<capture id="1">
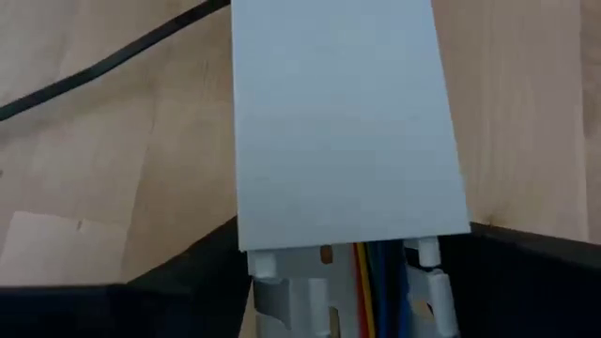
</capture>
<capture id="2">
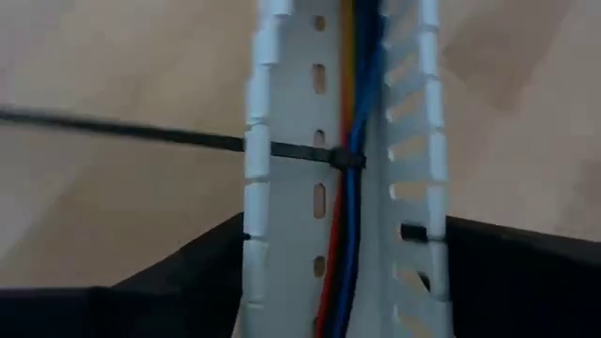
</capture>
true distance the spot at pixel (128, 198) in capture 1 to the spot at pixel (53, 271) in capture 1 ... 3.5 cm
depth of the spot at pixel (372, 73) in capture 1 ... 7.6 cm
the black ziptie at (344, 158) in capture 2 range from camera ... 10.0 cm
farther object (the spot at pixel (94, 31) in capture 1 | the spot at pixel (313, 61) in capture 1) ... The spot at pixel (94, 31) in capture 1
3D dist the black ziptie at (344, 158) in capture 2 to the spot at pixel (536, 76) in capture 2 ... 11.6 cm
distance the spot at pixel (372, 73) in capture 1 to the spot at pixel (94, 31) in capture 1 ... 12.5 cm
